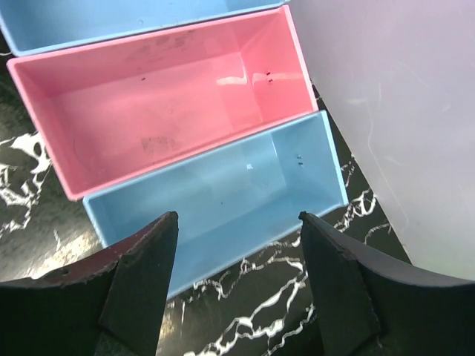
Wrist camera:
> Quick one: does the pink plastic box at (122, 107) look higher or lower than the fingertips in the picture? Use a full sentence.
The pink plastic box at (122, 107) is higher in the picture.
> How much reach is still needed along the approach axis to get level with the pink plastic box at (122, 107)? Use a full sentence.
The gripper's remaining advance to be level with the pink plastic box at (122, 107) is 0.105 m.
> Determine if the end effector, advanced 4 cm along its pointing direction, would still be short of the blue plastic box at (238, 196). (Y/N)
Y
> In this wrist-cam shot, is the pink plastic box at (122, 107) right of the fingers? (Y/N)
N
